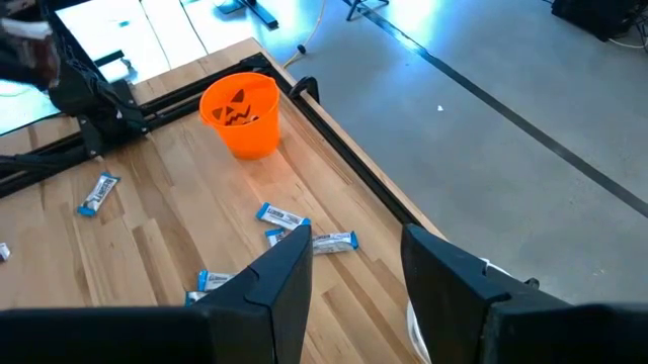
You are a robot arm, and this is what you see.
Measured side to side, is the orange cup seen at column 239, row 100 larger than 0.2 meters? Nope.
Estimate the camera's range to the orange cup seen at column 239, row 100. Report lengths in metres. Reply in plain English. The depth is 0.684 meters.
